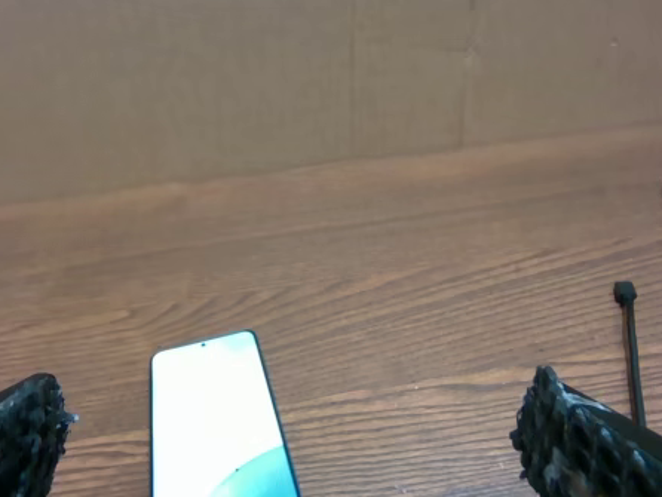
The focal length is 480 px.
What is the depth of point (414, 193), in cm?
53.9
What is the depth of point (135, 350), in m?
0.35
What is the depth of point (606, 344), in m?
0.32
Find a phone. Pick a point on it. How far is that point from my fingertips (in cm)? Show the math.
Where the fingertips would meet: pixel (296, 401), depth ≈ 9.5 cm
Phone: pixel (218, 444), depth ≈ 26.9 cm
Forward = object depth - fingertip depth = 26.9 - 9.5 = 17.4 cm
Right of the fingertips ≈ -4.5 cm
Down from the fingertips ≈ 8.6 cm
Total distance = √(forward² + right² + down²) = √(17.4² + (-4.5)² + 8.6²) = 19.9 cm
